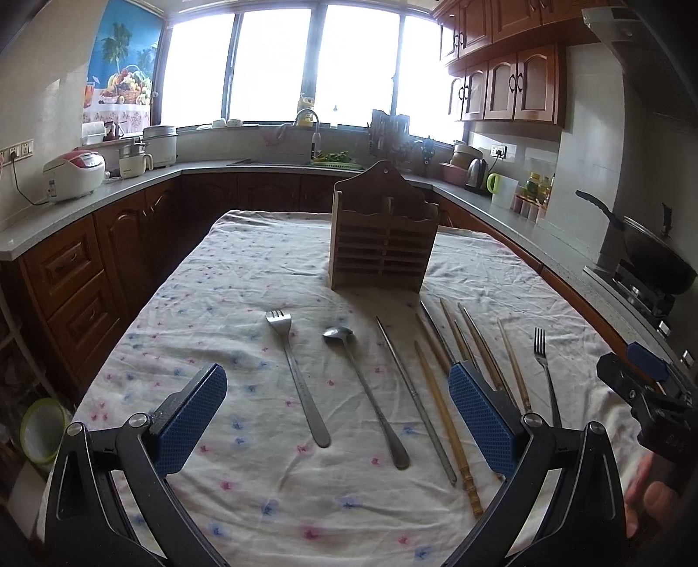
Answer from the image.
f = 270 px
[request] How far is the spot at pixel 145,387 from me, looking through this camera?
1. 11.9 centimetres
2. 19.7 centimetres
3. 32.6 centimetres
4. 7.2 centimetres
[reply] 2.
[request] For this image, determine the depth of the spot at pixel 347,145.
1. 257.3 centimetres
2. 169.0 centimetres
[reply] 2.
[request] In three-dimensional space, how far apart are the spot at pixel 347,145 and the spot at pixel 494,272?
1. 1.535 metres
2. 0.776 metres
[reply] 1.
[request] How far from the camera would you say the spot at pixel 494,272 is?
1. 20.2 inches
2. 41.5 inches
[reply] 1.
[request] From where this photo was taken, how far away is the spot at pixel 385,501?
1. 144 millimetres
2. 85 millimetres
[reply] 1.
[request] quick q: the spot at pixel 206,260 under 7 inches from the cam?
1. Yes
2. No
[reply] 2.
